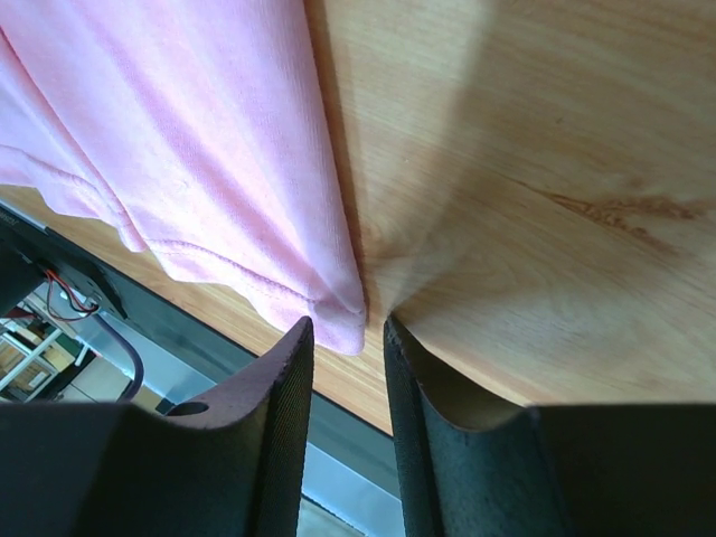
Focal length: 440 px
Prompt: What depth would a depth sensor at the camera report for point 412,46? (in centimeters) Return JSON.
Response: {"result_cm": 7.3}

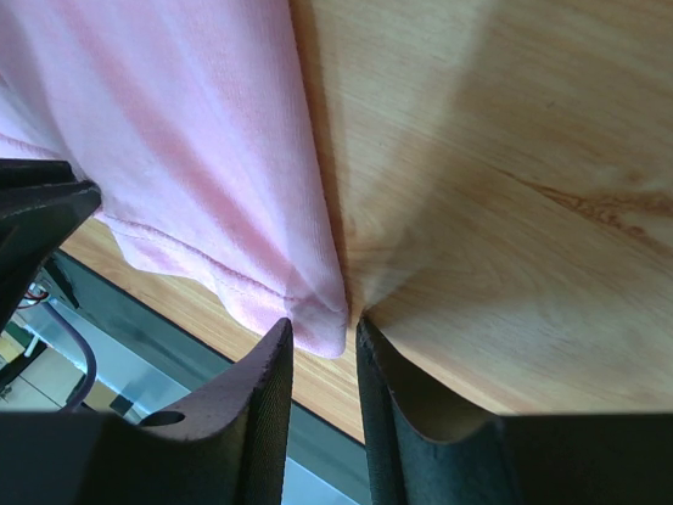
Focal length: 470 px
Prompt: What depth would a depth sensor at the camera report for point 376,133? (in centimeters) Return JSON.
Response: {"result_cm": 9.1}

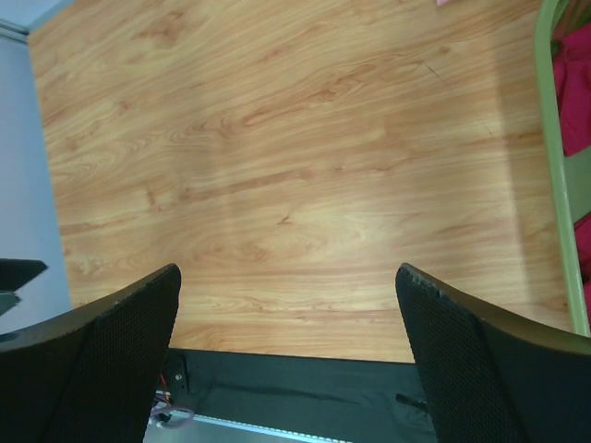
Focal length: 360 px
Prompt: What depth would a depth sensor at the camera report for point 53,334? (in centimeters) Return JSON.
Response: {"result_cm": 7.4}

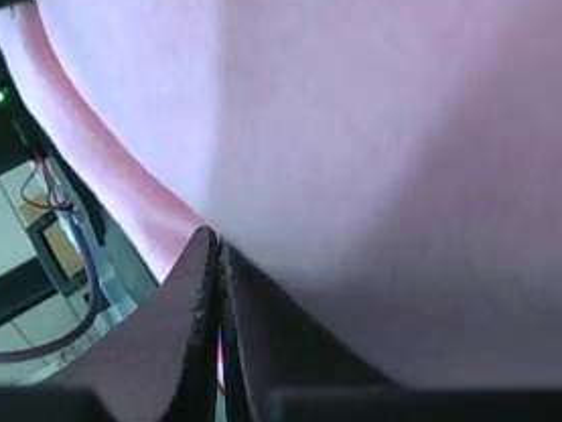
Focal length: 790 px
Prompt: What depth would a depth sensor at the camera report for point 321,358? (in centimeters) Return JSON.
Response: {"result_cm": 8.6}

